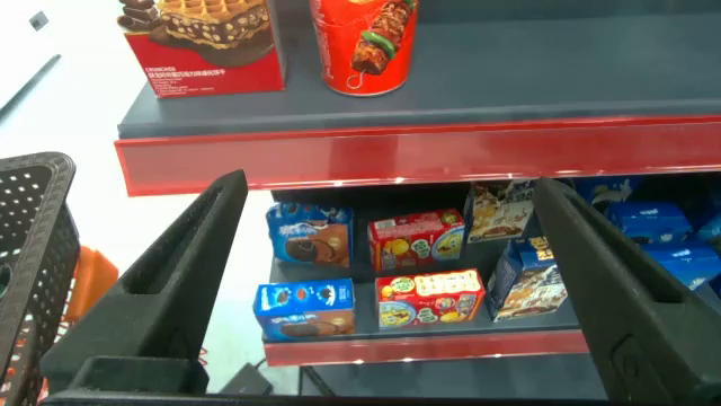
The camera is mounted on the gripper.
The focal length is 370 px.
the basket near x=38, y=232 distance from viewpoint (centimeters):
26.8
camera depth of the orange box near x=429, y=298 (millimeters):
498
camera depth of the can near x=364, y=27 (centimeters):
22.8
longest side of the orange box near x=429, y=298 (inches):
5.7
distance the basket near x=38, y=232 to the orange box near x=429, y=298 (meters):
0.416
